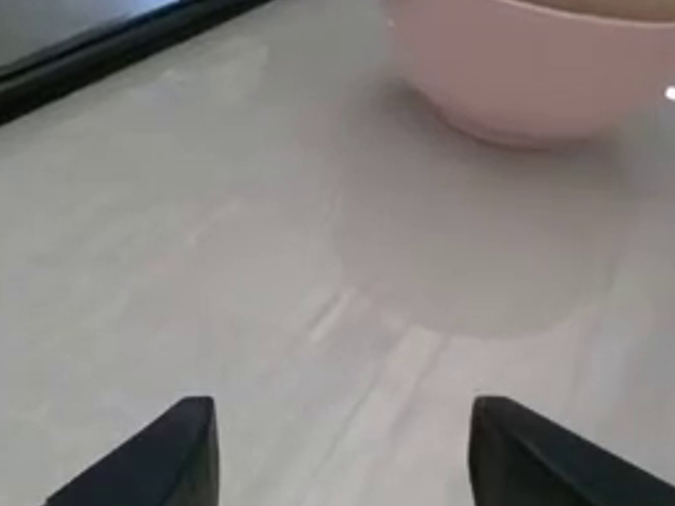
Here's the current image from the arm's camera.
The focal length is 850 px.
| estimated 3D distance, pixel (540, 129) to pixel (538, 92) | 1.0 inches |
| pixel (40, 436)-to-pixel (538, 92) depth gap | 6.9 inches |
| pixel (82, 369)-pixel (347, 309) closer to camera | pixel (82, 369) |
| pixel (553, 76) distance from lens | 17.4 inches |
